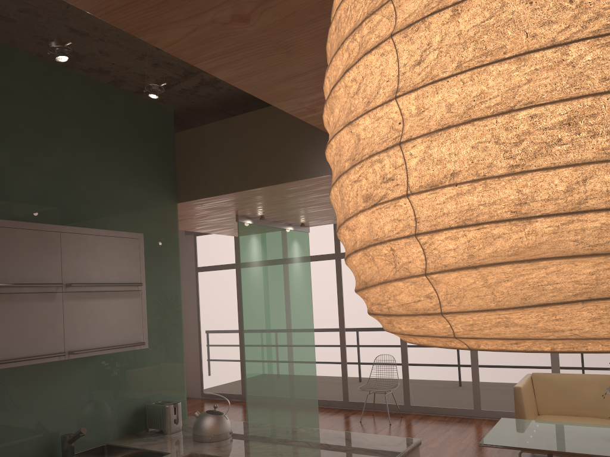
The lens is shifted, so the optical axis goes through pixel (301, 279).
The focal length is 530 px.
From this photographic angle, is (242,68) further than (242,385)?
No

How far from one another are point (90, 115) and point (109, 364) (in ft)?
5.60

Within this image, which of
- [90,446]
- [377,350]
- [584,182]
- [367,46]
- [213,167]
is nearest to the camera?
[584,182]

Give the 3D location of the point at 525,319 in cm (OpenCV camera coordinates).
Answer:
(13, 2, 31)

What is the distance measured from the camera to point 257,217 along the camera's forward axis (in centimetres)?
519

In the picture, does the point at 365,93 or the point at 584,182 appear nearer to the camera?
the point at 584,182

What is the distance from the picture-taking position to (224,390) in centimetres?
966

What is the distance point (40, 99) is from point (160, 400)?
219cm

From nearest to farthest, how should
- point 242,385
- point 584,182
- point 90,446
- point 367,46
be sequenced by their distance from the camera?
point 584,182 → point 367,46 → point 90,446 → point 242,385

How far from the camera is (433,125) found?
1.02 feet

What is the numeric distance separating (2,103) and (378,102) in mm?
3397

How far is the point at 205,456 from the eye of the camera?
314cm

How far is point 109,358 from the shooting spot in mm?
3599

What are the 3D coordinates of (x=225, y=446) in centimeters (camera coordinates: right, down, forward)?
(-47, 105, 329)

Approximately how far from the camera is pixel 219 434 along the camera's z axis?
3.42 metres

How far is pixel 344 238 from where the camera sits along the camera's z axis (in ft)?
1.45

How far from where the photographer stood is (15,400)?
3031 millimetres

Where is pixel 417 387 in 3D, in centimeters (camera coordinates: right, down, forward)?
(172, 159, 776)

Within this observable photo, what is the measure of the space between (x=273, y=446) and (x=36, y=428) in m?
1.42

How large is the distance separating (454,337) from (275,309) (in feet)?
16.7

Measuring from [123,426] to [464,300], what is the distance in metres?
3.73

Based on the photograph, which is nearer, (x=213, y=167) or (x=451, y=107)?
(x=451, y=107)

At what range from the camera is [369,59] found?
1.16 ft
